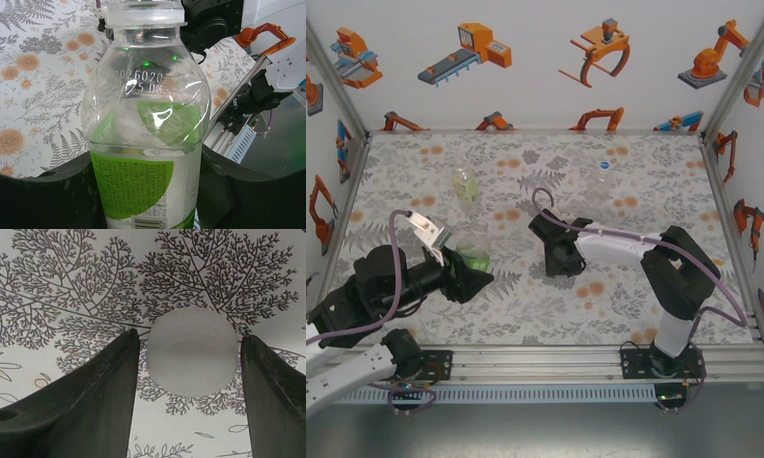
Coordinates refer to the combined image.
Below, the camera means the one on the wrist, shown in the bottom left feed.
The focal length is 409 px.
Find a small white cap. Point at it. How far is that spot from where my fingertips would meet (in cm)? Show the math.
Where the fingertips would meet: pixel (188, 342), depth: about 14.9 cm
Small white cap: pixel (191, 350), depth: about 13.7 cm
Ahead = object depth - fingertip depth = 13.7 - 14.9 = -1.2 cm
Right of the fingertips: about 0.1 cm
Down from the fingertips: about 0.1 cm
Total distance = sqrt(ahead^2 + right^2 + down^2) = sqrt((-1.2)^2 + 0.1^2 + 0.1^2) = 1.2 cm
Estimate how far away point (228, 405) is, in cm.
16.8
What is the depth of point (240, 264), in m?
0.132
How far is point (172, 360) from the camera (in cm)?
13.8
